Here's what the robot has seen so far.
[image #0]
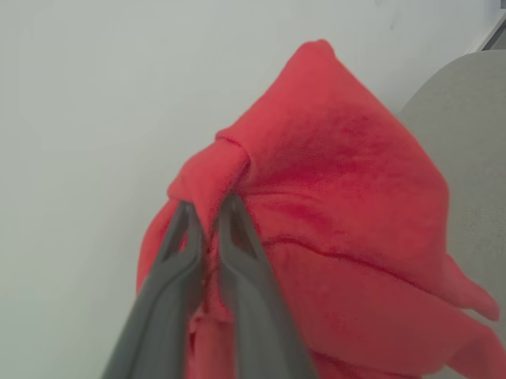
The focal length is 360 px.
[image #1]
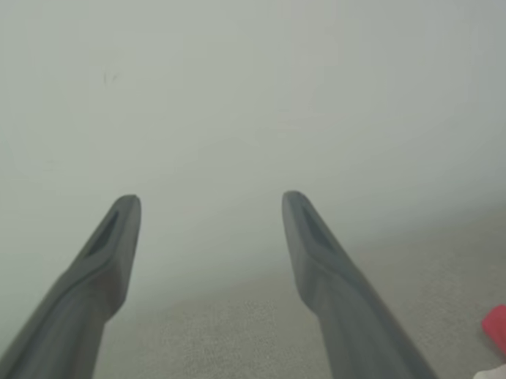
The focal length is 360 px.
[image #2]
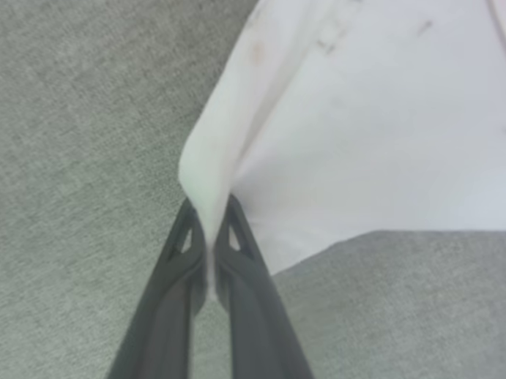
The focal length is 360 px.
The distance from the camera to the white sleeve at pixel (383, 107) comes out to 4.2 inches.
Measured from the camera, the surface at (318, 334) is 5.2 inches away.
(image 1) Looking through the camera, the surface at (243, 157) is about 21.5 inches away.
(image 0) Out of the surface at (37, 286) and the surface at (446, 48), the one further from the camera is the surface at (446, 48).
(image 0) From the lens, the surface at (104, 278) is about 19.8 inches away.
